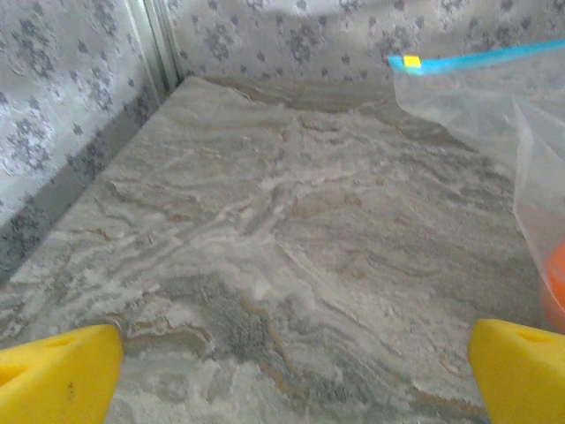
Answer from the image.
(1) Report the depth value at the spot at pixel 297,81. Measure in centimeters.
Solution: around 44.9cm
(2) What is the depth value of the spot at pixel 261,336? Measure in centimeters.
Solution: around 20.6cm
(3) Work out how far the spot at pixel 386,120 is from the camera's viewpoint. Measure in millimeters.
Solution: around 370mm
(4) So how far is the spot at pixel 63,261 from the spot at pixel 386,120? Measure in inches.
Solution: around 12.8in
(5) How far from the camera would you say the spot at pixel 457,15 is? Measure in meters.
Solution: around 0.398m
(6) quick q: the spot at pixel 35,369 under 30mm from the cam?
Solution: nope
